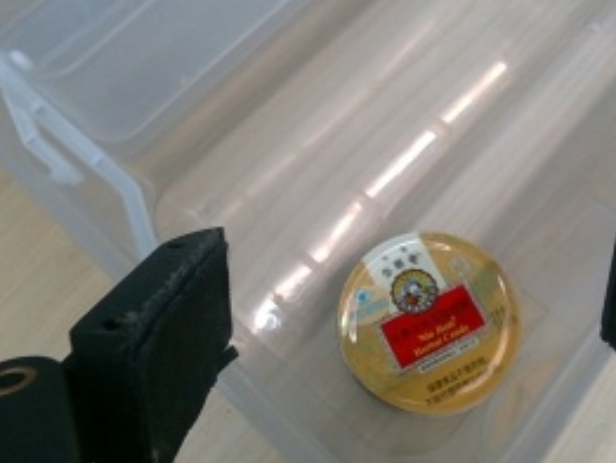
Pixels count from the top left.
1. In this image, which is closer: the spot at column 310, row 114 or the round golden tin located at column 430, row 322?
the round golden tin located at column 430, row 322
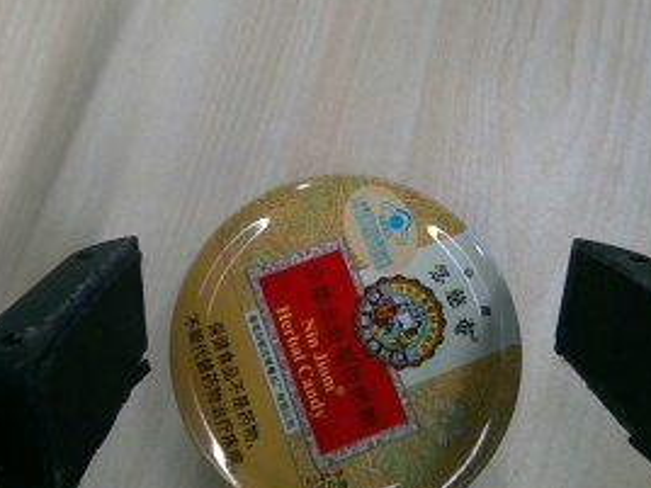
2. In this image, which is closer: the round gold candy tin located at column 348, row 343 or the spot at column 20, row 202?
the round gold candy tin located at column 348, row 343
